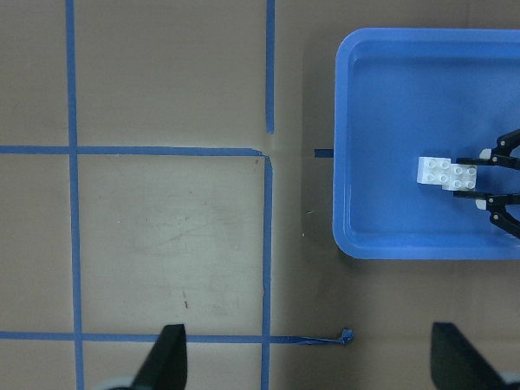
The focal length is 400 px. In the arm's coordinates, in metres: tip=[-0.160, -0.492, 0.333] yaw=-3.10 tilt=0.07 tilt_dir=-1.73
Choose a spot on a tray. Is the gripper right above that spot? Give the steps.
Tray: at (438, 93)
Going straight down, the gripper lands at: (288, 217)
Gap right in the picture: about 0.185 m
Gap up in the picture: about 0.149 m
Picture right, in the arm's axes = (cos(yaw), sin(yaw)) = (cos(-3.10), sin(-3.10)) = (-0.999, -0.042)
Picture up, in the arm's axes = (-sin(yaw), cos(yaw)) = (0.042, -0.999)
Move = gap right * picture right + gap up * picture up = 0.185 * (-0.999, -0.042) + 0.149 * (0.042, -0.999) = (-0.179, -0.157) m
Goal = tip + move = (-0.160, -0.492) + (-0.179, -0.157) = (-0.339, -0.649) m
Length of the move = sqrt((-0.179)^2 + (-0.157)^2) = 0.238 m
Lined up (within 0.02 m)? 0.238 >= 0.02, so no
